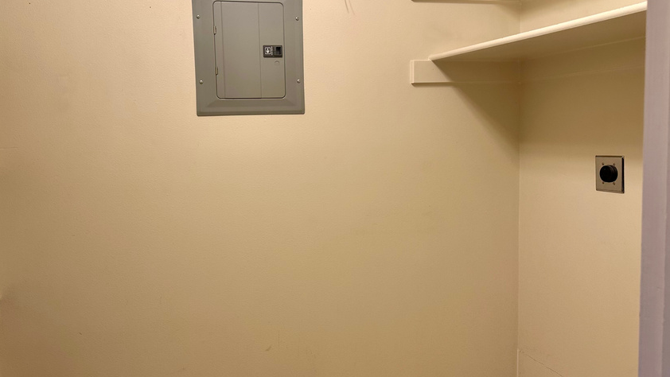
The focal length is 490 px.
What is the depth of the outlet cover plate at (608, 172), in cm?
162.9
